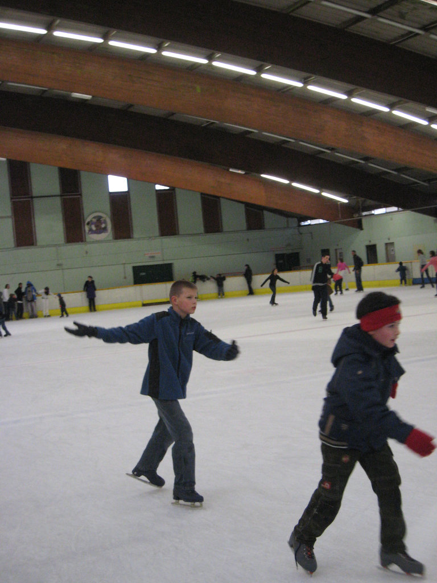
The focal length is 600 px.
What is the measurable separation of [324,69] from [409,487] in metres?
12.9

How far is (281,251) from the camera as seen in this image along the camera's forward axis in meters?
37.9

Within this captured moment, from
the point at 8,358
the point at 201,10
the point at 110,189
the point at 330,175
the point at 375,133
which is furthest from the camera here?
the point at 110,189

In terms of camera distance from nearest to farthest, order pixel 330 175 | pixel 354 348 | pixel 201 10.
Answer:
pixel 354 348 → pixel 201 10 → pixel 330 175

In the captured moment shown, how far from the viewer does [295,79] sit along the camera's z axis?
17.2m

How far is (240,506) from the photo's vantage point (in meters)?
3.22

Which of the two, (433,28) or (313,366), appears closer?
(313,366)

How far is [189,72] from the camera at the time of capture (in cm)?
1694

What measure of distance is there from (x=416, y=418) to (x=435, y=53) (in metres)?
13.1

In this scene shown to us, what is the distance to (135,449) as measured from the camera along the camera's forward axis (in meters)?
4.46

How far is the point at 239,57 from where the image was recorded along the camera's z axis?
1384cm

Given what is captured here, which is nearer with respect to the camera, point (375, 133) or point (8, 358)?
point (8, 358)

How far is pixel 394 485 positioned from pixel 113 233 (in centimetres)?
3265

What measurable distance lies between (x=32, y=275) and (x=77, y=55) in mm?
18361

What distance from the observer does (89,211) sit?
3359 cm

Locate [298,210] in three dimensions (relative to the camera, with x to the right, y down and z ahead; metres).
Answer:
(4.21, -4.27, 31.66)

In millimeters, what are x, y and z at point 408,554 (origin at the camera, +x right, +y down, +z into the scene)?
(793, 1095, 2508)

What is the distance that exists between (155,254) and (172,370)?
31.8 meters

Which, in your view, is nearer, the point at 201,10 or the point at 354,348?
the point at 354,348

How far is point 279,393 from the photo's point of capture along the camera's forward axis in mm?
6055

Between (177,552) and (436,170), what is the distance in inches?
826

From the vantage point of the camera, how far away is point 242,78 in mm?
17766

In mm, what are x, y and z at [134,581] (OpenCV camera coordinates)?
(-343, 1185, 2459)
